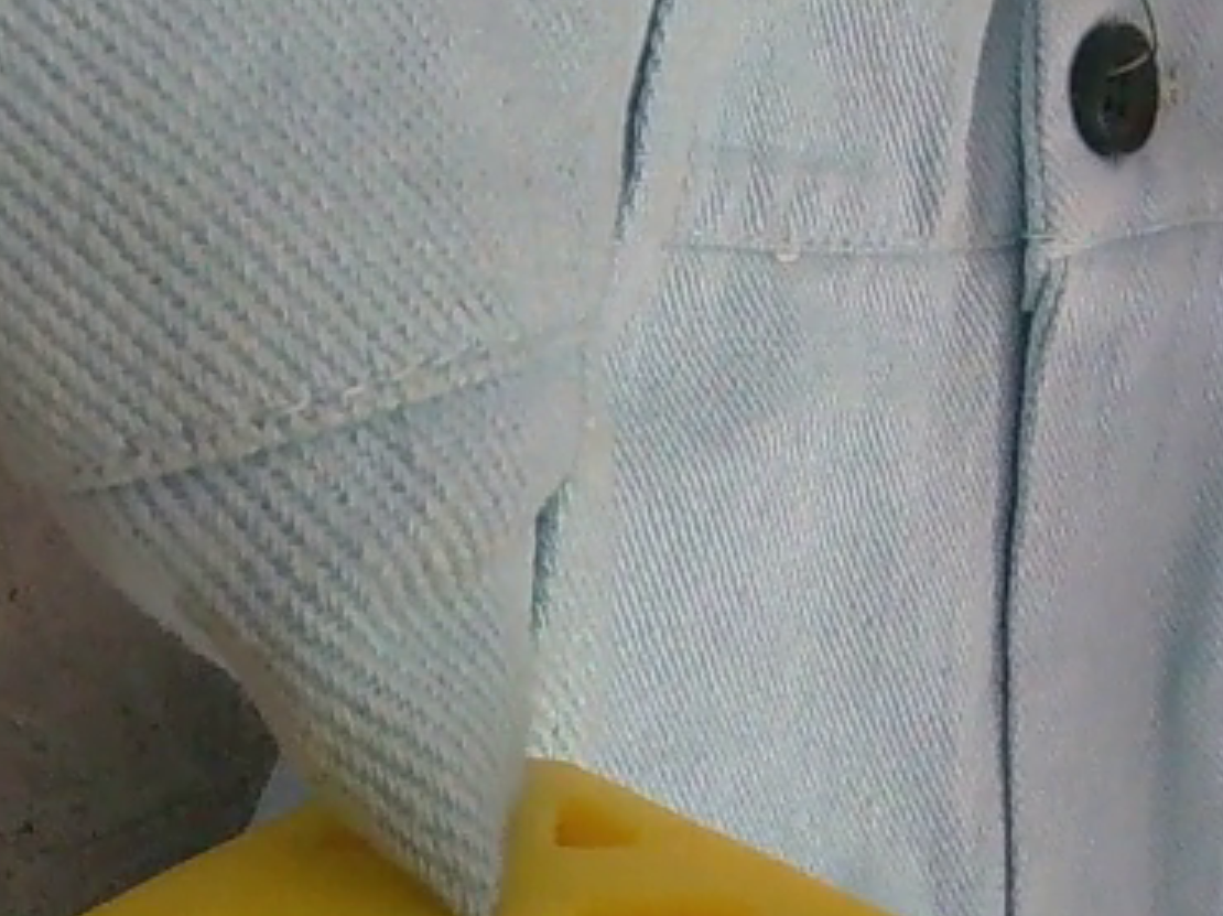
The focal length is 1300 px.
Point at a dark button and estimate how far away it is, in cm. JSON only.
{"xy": [1118, 61], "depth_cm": 18.1}
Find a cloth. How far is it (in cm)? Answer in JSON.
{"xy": [447, 44], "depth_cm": 8.0}
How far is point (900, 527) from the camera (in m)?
0.190
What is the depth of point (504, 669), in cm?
7.6
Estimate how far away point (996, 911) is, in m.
0.211
